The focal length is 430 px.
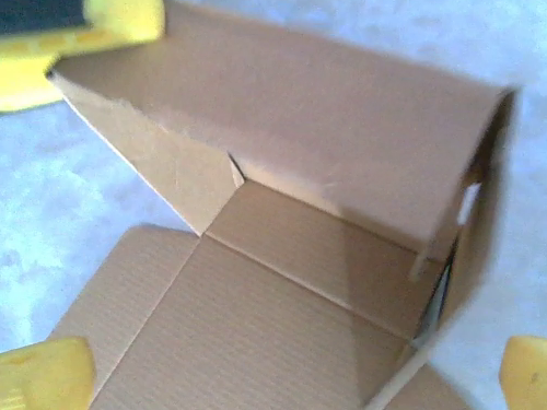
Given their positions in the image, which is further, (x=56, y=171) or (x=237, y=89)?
(x=56, y=171)

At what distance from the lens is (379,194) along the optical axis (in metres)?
0.11

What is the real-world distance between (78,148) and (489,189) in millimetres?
324

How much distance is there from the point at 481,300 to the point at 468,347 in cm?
2.7

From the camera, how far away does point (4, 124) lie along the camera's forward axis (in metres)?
0.38

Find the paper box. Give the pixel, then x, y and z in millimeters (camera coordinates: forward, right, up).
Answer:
(307,148), at (120, 10, 16)

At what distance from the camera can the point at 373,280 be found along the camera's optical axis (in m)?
0.25

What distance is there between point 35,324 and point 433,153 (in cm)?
27.8

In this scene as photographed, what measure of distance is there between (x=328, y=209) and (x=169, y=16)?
156 millimetres

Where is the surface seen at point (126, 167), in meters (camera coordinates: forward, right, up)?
(0.329, -0.110, 0.028)

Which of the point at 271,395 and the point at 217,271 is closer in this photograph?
the point at 271,395

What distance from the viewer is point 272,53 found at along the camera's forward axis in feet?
0.45

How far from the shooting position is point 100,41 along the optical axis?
0.14 meters

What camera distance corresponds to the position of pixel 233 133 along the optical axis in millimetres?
129

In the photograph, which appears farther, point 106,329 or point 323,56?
point 106,329

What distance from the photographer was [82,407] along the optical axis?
0.304ft

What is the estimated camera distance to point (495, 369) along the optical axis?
0.21 metres

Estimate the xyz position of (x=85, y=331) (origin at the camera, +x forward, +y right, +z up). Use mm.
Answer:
(276, -117, -79)
